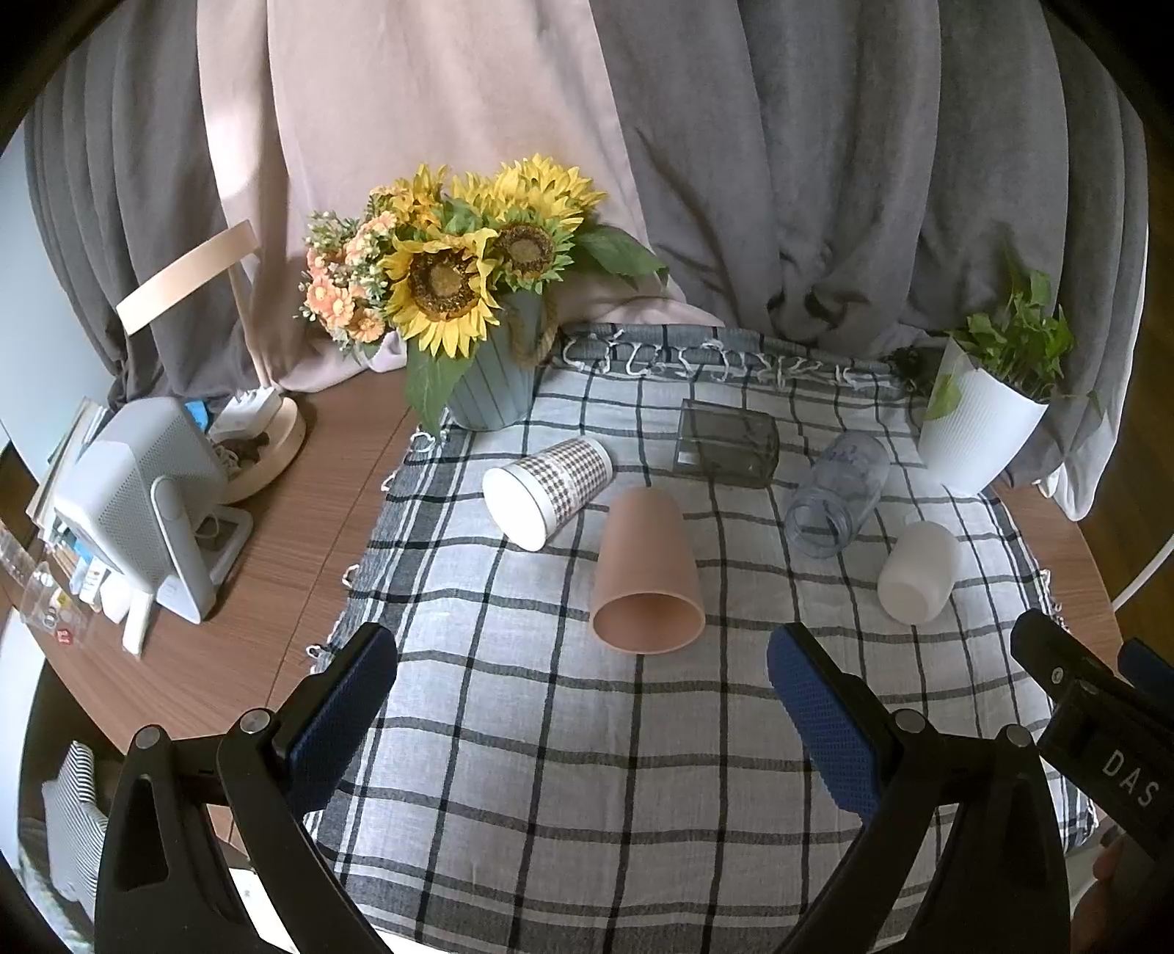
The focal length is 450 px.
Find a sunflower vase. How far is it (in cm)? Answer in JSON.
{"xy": [489, 382], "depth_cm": 41.6}
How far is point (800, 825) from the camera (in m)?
0.207
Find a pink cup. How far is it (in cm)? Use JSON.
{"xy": [646, 573], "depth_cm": 26.5}
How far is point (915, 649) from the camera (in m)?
0.278
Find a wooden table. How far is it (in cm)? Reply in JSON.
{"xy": [294, 551], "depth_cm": 37.8}
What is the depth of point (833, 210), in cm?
36.0
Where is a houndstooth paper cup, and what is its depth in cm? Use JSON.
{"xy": [547, 489], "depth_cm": 33.4}
